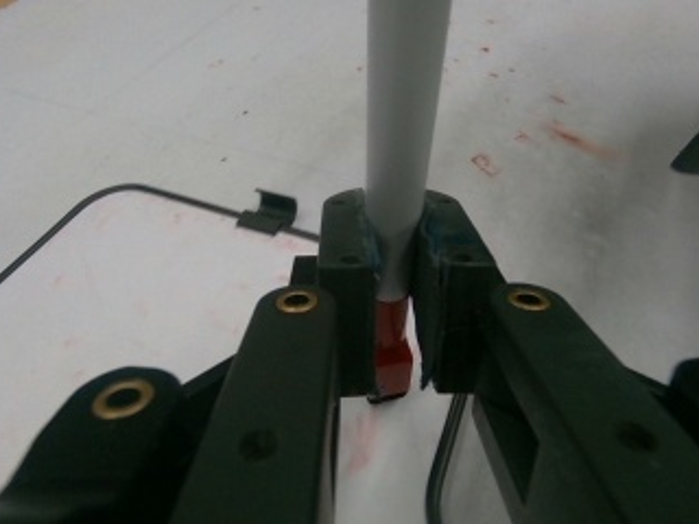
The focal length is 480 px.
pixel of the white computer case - no white computer case in view
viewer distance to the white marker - 81 millimeters
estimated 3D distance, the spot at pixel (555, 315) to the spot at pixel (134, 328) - 130 millimeters
